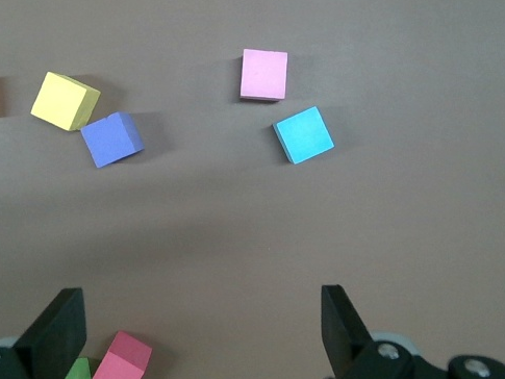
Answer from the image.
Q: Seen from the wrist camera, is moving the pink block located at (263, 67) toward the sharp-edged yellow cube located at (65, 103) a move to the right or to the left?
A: left
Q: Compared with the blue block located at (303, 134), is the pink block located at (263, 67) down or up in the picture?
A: up
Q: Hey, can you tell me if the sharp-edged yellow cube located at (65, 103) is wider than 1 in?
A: Yes.
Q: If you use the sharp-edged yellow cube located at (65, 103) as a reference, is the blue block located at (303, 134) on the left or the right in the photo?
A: right
